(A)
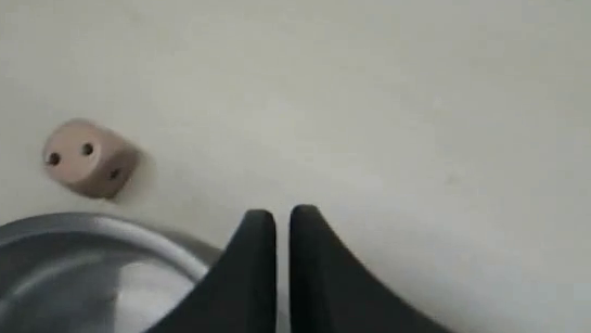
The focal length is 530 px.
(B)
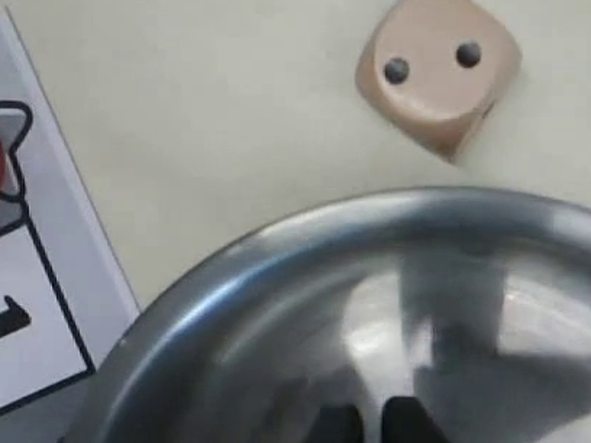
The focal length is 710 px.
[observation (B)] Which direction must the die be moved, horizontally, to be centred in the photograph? left
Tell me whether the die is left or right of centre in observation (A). left
